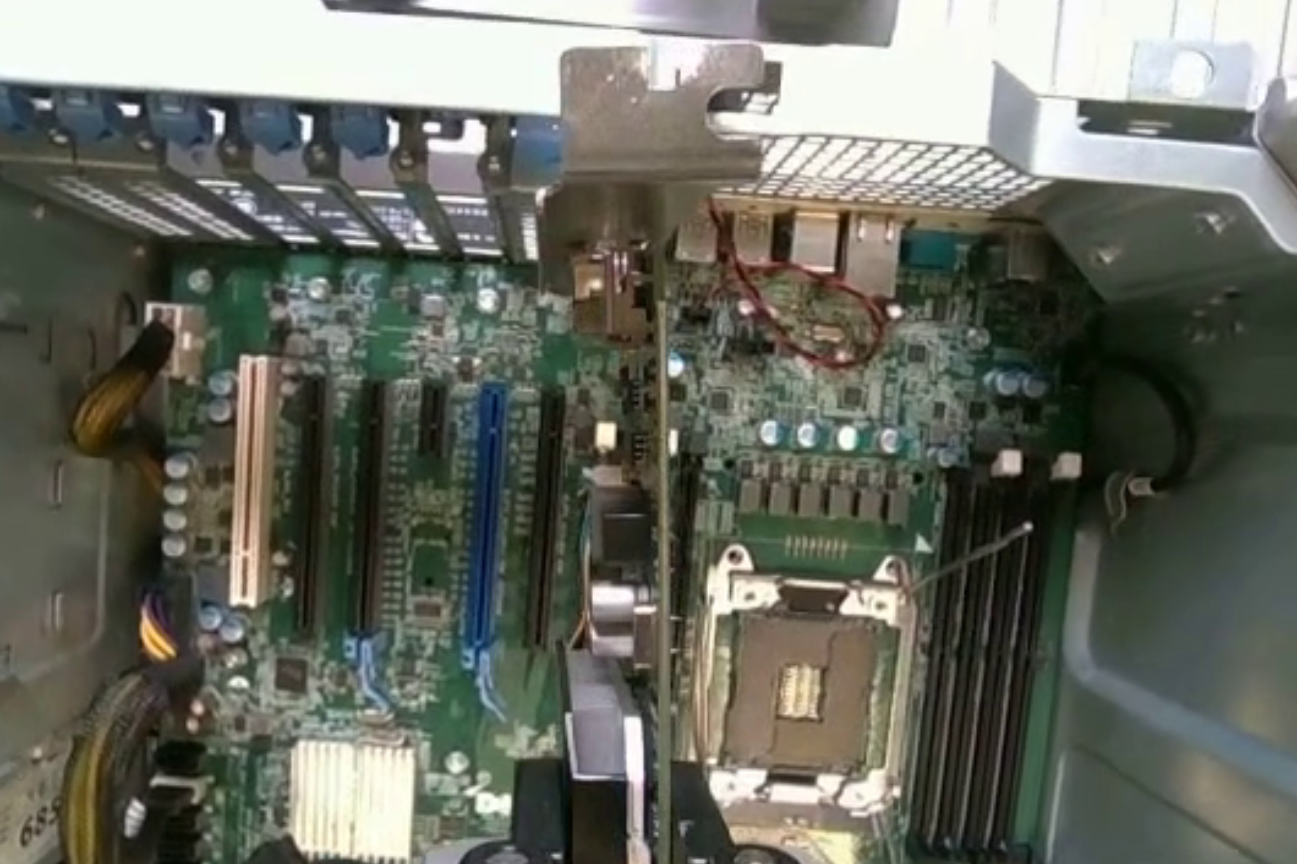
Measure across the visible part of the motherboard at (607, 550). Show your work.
Physical span ≈ 31.5 cm
Opposite edges: (164, 559), (1060, 542)
Span in the image = √((1060 − 164)² + (559 − 542)²) = 896 px
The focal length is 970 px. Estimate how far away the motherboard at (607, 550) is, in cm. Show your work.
Distance from the camera = focal length × physical span ÷ span in the image = 970 × 31.5 ÷ 896 = 34.1 cm
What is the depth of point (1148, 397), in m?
0.299
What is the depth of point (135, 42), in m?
0.181
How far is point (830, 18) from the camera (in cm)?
33.6
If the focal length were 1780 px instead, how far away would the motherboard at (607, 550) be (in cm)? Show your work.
Distance from the camera = focal length × physical span ÷ span in the image = 1780 × 31.5 ÷ 896 = 62.6 cm
